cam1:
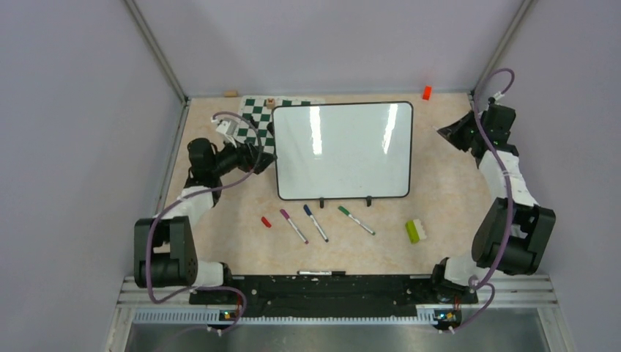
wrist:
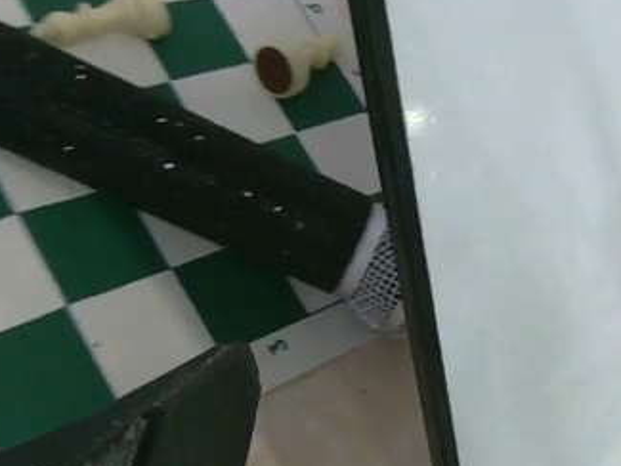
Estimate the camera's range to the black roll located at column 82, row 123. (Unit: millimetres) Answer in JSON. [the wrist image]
{"estimate_mm": 296}
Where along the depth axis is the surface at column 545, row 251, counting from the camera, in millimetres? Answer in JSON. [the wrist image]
{"estimate_mm": 202}
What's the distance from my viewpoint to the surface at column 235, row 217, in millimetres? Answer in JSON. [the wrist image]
{"estimate_mm": 295}
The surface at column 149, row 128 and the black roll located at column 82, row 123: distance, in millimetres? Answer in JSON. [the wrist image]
{"estimate_mm": 21}
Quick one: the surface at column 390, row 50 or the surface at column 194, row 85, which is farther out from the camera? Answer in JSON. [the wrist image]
{"estimate": "surface at column 194, row 85"}
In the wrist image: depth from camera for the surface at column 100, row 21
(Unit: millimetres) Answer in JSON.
{"estimate_mm": 342}
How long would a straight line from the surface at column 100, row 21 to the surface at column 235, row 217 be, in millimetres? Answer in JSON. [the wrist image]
{"estimate_mm": 103}
